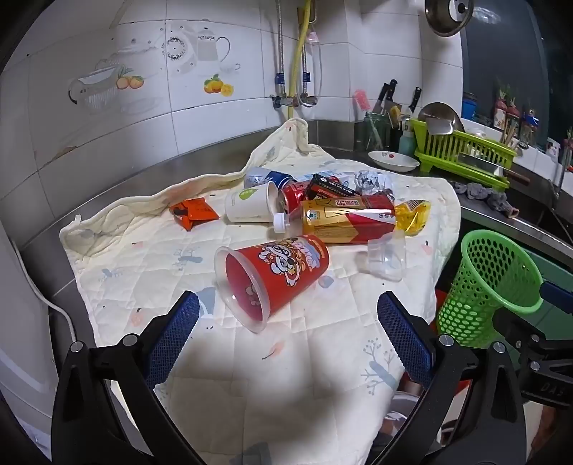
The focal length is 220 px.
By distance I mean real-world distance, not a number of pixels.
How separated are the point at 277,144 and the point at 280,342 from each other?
59.3 centimetres

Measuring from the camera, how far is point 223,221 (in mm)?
404

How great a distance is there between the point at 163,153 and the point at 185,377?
0.45m

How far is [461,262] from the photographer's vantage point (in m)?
0.38

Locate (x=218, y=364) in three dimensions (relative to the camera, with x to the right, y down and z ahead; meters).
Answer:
(-0.068, 0.132, 0.182)

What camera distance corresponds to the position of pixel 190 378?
16.5 cm

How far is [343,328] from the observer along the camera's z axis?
0.705 ft

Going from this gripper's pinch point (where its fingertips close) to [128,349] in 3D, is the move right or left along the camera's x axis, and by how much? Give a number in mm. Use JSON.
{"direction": "left", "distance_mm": 59}

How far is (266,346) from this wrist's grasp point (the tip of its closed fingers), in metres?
0.11

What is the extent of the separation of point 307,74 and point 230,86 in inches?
13.17

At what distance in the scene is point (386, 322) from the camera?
0.10 m

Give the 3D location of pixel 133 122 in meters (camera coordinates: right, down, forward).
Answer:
(-0.317, -0.223, 0.330)

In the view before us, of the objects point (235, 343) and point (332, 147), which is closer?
point (235, 343)

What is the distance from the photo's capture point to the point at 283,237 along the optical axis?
0.35 metres

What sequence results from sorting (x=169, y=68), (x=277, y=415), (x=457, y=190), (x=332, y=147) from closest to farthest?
(x=277, y=415)
(x=169, y=68)
(x=457, y=190)
(x=332, y=147)

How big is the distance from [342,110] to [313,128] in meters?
0.15

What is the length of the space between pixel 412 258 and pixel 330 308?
160 millimetres

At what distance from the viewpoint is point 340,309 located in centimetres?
23.6

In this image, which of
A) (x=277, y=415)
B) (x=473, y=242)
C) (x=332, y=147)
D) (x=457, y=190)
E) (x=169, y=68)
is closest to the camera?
(x=277, y=415)

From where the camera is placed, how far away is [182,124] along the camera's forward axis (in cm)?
43.2

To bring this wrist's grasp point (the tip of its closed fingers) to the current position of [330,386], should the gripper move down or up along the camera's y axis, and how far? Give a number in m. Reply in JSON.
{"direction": "down", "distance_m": 0.107}

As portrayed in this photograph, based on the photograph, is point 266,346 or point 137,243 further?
point 137,243

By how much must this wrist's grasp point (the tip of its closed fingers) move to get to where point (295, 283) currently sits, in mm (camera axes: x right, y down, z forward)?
(8, 17, 84)

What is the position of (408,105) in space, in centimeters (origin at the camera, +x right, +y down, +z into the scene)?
(55.6, -58.0, 78.6)

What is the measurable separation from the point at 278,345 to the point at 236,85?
0.62 m

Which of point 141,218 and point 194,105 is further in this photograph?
point 194,105

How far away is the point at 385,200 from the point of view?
1.018 ft
